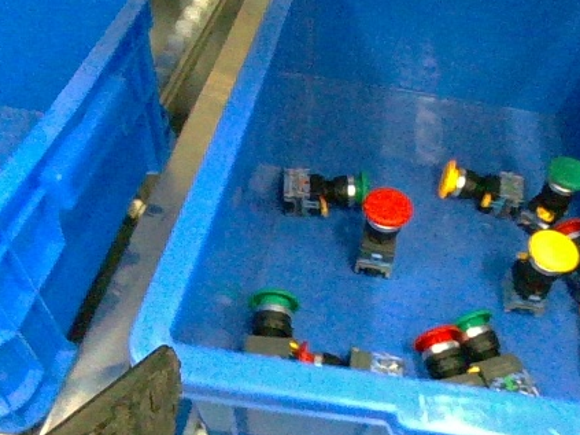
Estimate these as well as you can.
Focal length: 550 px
Operator: Would pulling the red button at (387, 209) toward the yellow button at (553, 253) mean dragging it to the left in the image?
Robot: no
Operator: After a horizontal flip of the image, would the yellow button at (553, 253) sit on the left side of the red button at (387, 209)?
Robot: yes
